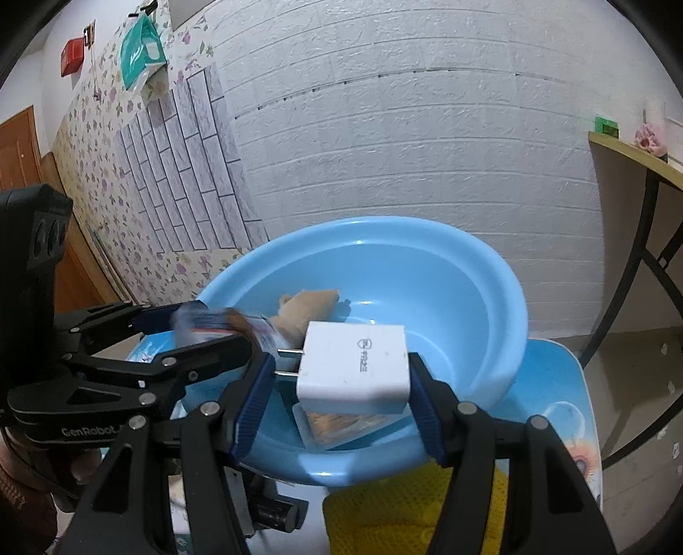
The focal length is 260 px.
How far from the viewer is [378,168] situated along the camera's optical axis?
0.560 metres

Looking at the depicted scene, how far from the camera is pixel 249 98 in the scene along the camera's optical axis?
516 mm

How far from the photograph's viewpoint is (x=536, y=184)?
1.493ft

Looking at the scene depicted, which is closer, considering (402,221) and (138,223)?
(402,221)

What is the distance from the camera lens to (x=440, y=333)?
0.230m

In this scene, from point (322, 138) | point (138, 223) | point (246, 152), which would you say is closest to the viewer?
point (322, 138)

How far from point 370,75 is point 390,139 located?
0.155 meters

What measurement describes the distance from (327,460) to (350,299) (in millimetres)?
211

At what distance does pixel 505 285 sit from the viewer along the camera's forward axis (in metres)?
0.149

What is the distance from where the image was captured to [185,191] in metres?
0.740

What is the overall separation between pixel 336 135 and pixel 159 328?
0.542 meters

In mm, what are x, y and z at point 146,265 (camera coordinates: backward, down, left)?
(-1075, -70, 994)

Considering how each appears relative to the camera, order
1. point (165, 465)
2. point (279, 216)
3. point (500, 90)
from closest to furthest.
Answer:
point (165, 465), point (500, 90), point (279, 216)

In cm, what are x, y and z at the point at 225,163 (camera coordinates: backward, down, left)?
(-64.6, -32.7, 32.9)

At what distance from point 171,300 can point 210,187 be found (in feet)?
2.619

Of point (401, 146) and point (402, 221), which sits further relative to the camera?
point (401, 146)

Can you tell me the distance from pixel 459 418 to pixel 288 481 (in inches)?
2.84

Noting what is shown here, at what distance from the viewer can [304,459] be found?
8.5 centimetres

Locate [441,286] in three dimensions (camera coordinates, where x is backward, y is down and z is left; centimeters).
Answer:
(-23.1, 0.7, -9.3)

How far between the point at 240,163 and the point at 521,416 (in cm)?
76.9

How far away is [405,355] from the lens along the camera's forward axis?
100mm

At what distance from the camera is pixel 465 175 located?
1.668ft

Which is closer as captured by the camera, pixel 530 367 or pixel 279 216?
pixel 530 367
